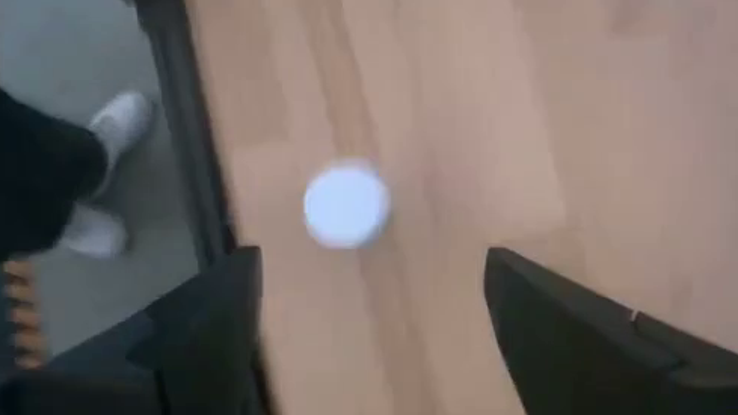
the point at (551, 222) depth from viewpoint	29 centimeters.
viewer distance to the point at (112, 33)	110 centimeters.
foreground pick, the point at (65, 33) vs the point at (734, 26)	The point at (734, 26).
